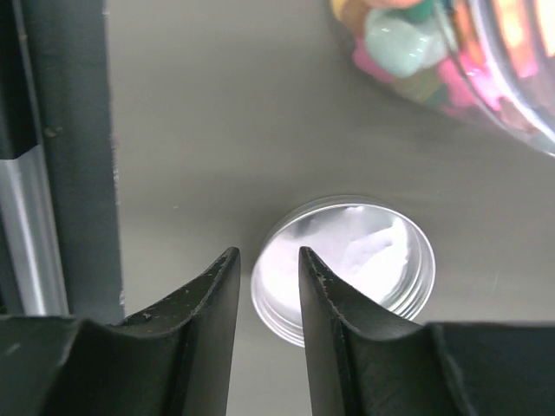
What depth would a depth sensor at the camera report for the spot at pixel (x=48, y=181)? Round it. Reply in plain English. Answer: 6 inches from the camera.
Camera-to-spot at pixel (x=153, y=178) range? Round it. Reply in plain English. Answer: Close to 6 inches.
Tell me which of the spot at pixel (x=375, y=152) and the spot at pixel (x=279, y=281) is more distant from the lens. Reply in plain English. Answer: Looks like the spot at pixel (x=279, y=281).
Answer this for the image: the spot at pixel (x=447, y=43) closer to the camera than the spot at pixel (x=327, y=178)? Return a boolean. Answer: True
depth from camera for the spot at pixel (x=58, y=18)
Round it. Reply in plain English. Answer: About 5 inches.
